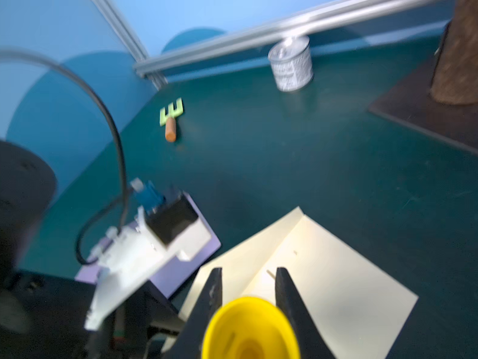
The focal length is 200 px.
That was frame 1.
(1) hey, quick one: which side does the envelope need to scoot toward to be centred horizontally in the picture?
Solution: Left.
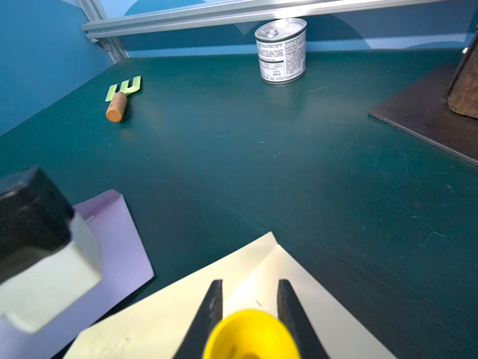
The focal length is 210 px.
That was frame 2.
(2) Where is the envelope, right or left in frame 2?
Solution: Left.
